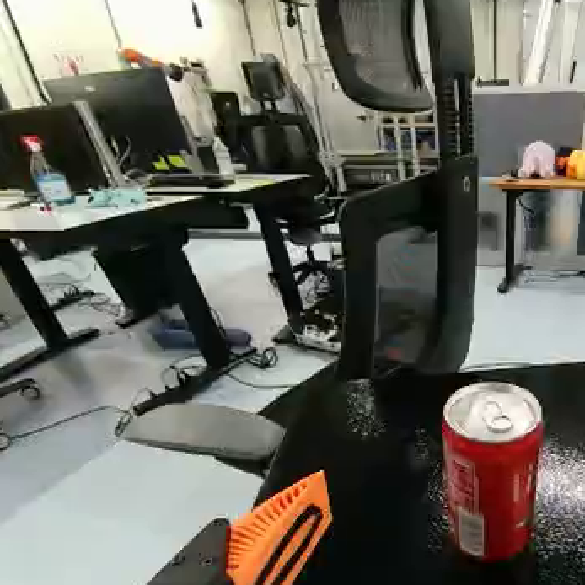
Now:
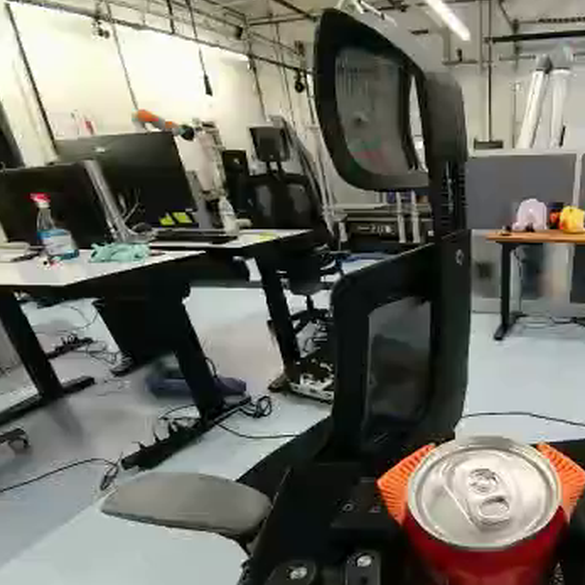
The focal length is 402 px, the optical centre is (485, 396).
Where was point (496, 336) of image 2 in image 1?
[500, 288]
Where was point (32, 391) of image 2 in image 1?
[39, 343]
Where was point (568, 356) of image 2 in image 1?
[573, 309]
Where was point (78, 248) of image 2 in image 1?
[74, 194]
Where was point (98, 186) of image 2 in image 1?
[90, 128]
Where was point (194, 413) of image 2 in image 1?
[202, 363]
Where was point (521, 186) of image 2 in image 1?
[528, 128]
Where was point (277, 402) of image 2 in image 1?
[282, 353]
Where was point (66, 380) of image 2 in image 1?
[72, 331]
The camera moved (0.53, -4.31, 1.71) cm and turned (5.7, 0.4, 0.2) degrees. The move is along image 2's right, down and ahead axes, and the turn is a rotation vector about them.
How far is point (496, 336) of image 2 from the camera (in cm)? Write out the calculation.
In image 1: (500, 288)
Lens distortion: small
With the camera's turn undone = (500, 288) rotated by (-5.7, -0.4, -0.2) degrees = (497, 330)
Disparity in y = 330 - 336 = -6 px, too small to triangulate
Depth by eye ≈ 294.2 cm
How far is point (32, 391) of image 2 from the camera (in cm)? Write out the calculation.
In image 1: (39, 343)
Lens distortion: too large to triangulate
Depth by eye ≈ 219.7 cm
